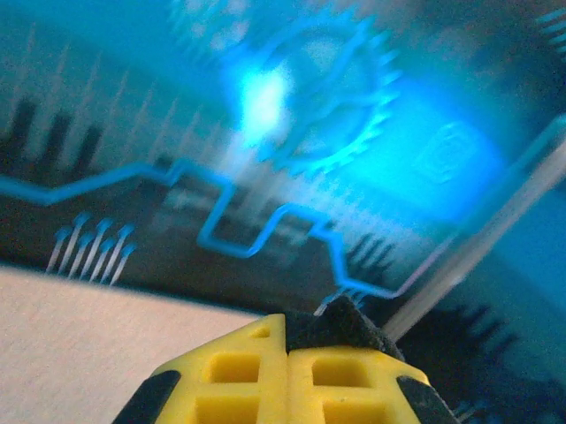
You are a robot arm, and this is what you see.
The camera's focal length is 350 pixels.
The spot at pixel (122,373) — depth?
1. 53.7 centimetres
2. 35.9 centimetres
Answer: 1.
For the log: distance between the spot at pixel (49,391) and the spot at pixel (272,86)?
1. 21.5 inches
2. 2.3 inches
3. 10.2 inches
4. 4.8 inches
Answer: 1.
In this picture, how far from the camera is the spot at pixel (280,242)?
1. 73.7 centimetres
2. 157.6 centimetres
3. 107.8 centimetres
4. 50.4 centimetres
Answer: 1.
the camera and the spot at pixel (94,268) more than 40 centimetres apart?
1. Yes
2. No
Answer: 1.
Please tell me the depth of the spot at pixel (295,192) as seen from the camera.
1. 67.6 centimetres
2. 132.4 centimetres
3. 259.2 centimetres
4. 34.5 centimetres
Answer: 1.
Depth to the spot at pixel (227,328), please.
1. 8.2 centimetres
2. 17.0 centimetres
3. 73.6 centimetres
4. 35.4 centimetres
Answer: 3.
